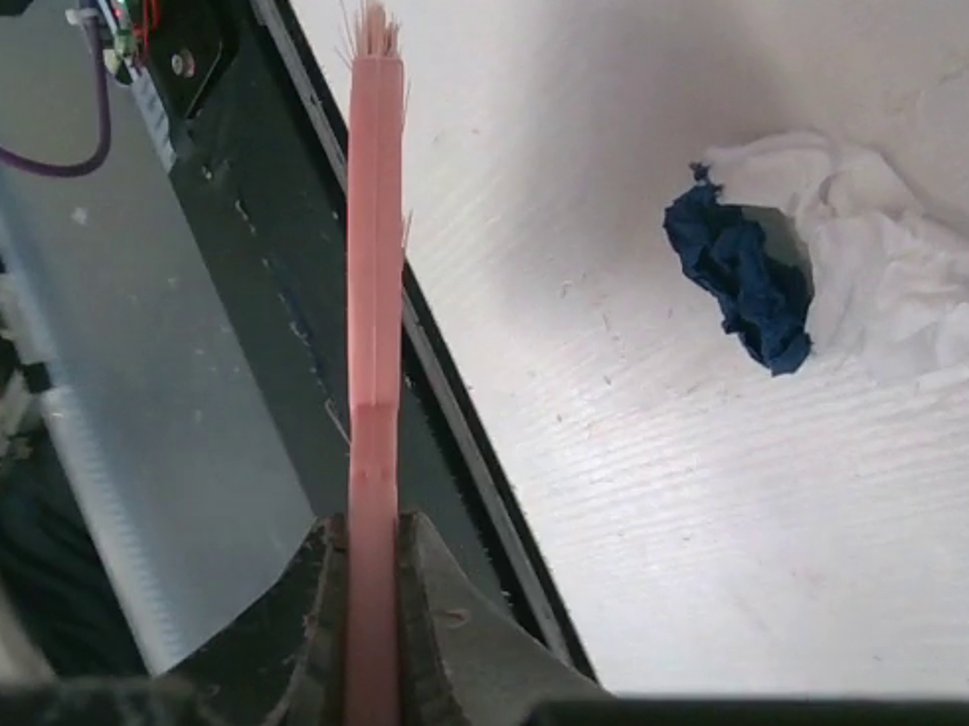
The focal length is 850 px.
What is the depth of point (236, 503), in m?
0.572
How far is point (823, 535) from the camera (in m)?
0.253
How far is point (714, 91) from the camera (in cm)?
24.0
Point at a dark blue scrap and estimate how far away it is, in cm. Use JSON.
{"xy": [762, 293], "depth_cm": 22.9}
